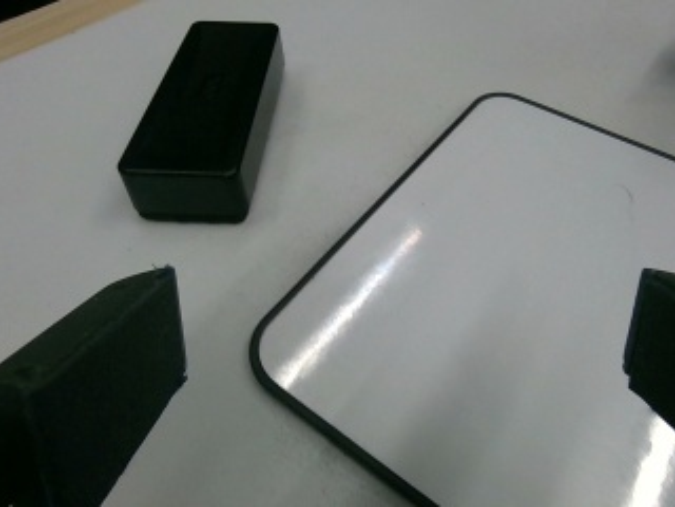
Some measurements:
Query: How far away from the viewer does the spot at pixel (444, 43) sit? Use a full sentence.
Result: The range from the camera to the spot at pixel (444, 43) is 0.293 m.
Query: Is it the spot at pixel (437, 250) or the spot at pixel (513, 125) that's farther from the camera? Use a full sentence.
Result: Comparing the spot at pixel (437, 250) with the spot at pixel (513, 125), the object at greater depth is the spot at pixel (513, 125).
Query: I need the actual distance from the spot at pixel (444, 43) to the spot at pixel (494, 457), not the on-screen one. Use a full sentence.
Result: The spot at pixel (494, 457) lies at a distance from the spot at pixel (444, 43) of about 0.254 m.
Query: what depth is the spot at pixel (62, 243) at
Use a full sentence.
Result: Seen from the camera, the spot at pixel (62, 243) lies at a depth of 0.196 m.
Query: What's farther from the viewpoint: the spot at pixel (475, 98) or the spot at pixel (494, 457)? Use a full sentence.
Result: Of the spot at pixel (475, 98) and the spot at pixel (494, 457), the one farther from the camera is the spot at pixel (475, 98).
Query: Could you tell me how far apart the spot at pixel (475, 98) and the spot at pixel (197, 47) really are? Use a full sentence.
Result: The vector from the spot at pixel (475, 98) to the spot at pixel (197, 47) has a length of 0.152 m.
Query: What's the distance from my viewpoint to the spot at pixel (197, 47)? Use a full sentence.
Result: The z-distance from the camera to the spot at pixel (197, 47) is 0.235 m.
